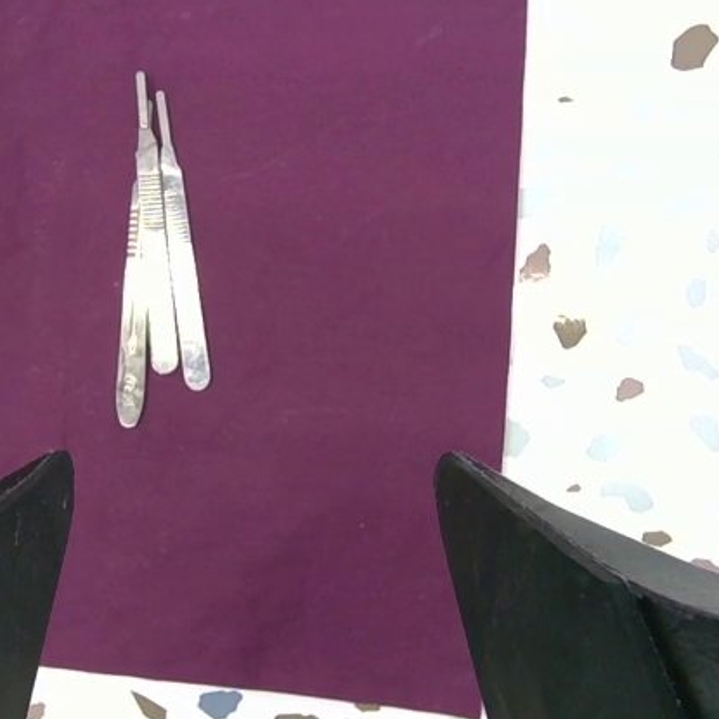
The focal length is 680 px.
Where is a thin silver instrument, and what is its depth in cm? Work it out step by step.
Pixel: (182, 257)
Edge pixels: (161, 92), (198, 391)
Size in pixels = sqrt((198 - 161)**2 + (391 - 92)**2) = 301 px
True size ~ 12.4 cm
Distance from the camera = focal length * true size / size in pixels = 680 * 12.4 / 301 = 28.0 cm
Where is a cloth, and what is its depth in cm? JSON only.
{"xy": [255, 550], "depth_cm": 27.7}
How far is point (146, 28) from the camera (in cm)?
28.1
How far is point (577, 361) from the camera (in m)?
0.26
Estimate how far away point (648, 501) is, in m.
0.26
